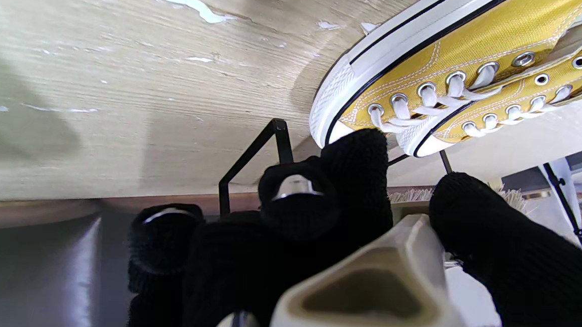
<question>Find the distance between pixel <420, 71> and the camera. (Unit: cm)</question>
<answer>Roughly 16.7 cm.</answer>
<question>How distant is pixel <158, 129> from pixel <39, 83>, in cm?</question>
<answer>Best guess: 8.9 cm.</answer>
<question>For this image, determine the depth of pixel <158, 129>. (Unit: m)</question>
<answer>0.250 m from the camera.</answer>
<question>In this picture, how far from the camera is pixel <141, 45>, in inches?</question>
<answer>Roughly 6.4 in.</answer>
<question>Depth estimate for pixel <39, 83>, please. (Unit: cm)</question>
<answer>17.3 cm, roughly.</answer>
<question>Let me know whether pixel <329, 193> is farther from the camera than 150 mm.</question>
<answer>Nope</answer>
